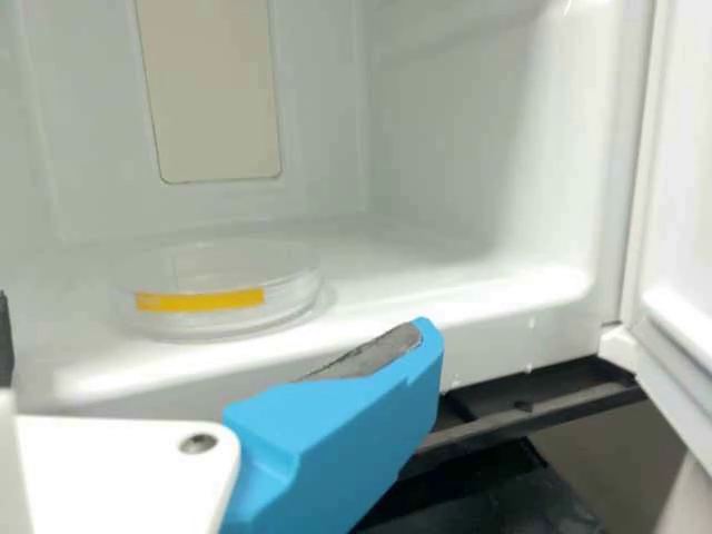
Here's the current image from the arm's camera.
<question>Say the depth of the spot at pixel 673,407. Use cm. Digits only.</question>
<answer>20</answer>
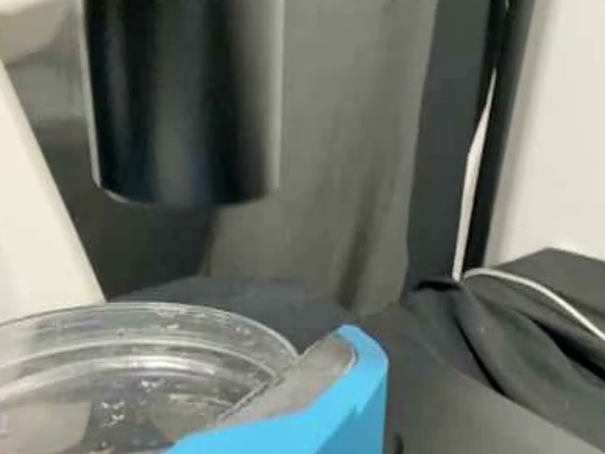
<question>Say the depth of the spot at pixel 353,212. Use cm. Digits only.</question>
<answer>81</answer>
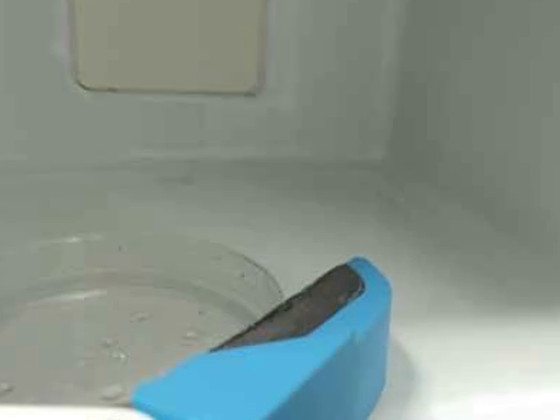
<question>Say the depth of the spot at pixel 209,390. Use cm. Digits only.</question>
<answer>8</answer>
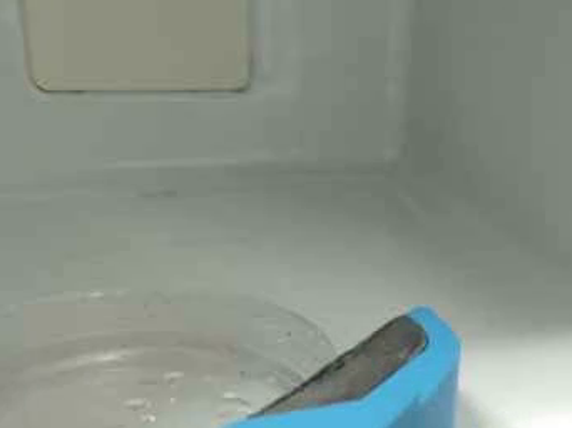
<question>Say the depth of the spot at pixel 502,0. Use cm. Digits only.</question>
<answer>30</answer>
